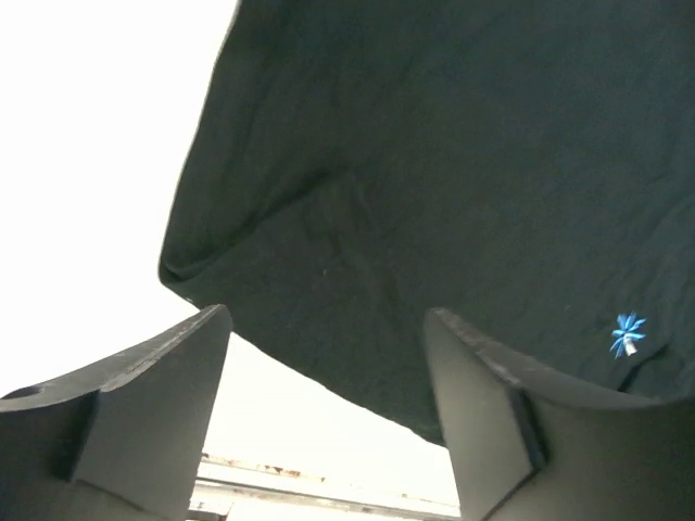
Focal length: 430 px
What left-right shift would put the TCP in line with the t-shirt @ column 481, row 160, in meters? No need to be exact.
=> 0.12 m to the right
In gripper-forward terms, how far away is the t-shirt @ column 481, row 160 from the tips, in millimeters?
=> 206 mm
